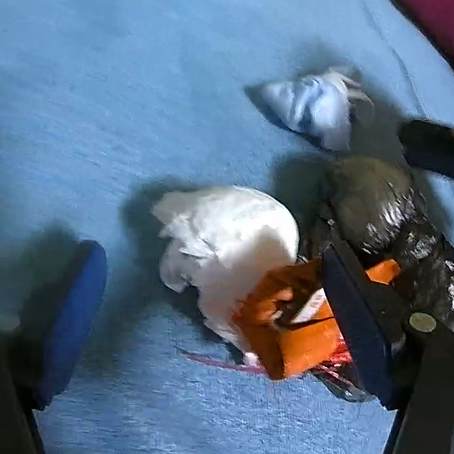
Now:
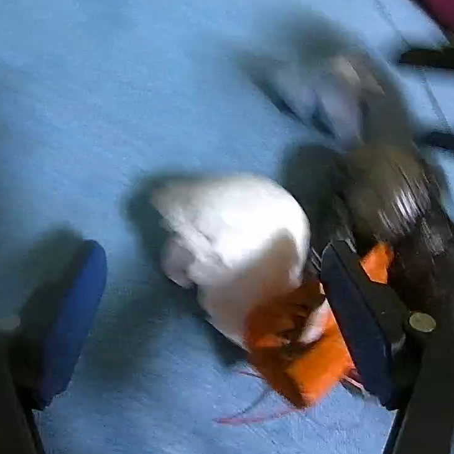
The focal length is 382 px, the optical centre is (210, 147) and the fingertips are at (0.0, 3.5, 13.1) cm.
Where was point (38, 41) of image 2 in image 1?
[32, 47]
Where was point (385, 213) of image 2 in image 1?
[371, 220]
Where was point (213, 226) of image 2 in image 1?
[212, 233]
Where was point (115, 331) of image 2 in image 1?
[112, 332]
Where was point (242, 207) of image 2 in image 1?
[238, 215]
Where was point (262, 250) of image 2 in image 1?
[254, 255]
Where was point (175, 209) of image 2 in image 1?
[176, 218]
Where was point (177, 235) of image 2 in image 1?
[173, 241]
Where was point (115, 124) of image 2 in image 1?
[110, 132]
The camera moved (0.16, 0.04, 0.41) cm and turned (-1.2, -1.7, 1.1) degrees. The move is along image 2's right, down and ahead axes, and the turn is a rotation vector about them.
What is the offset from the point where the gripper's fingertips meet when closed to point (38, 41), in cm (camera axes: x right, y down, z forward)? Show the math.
Match in image 1: (32, 47)
Lens distortion: too large to triangulate
Depth: about 17.6 cm
Right of the camera: about -8.8 cm
Down from the camera: about -5.4 cm
From the fingertips = (right, down, depth) - fingertips = (-8.8, -5.4, 17.6) - (0.0, 3.5, 13.1) = (-8.8, -8.9, 4.5) cm
Would closing now pinch that exact spot? no
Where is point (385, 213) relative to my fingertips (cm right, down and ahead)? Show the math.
Match in image 1: (371, 220)
Lens distortion: too large to triangulate
Depth: about 14.5 cm
Right of the camera: about 7.3 cm
Down from the camera: about 2.7 cm
From the fingertips = (right, down, depth) - fingertips = (7.3, 2.7, 14.5) - (0.0, 3.5, 13.1) = (7.3, -0.8, 1.4) cm
Would closing now pinch that exact spot? no
